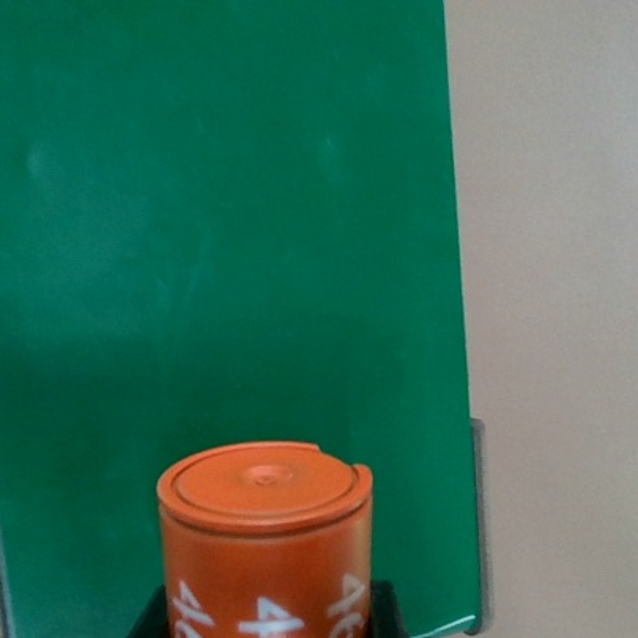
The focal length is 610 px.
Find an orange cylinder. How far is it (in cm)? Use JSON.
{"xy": [265, 520], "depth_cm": 11.2}
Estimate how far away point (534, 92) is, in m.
0.295
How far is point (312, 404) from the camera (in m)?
0.191
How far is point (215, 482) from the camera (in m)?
0.129
